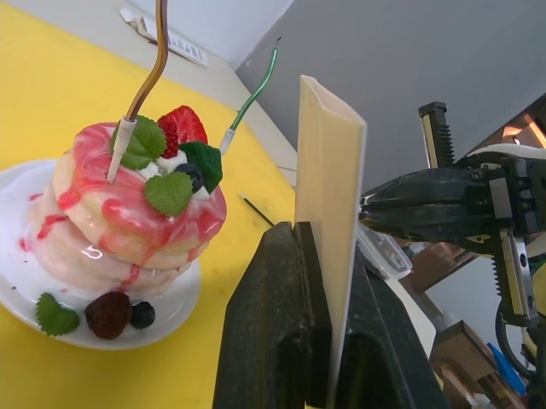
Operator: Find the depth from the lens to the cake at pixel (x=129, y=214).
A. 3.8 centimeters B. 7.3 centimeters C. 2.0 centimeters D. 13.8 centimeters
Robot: D. 13.8 centimeters
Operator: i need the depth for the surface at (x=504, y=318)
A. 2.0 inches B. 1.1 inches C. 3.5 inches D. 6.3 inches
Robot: D. 6.3 inches
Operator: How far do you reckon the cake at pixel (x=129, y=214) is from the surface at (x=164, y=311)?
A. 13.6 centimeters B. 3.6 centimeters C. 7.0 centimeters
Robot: C. 7.0 centimeters
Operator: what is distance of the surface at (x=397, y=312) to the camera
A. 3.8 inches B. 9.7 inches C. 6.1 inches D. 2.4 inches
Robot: D. 2.4 inches
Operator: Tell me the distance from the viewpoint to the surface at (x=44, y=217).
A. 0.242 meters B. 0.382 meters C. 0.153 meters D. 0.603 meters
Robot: C. 0.153 meters
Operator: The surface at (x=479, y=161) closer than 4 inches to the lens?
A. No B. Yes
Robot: A. No
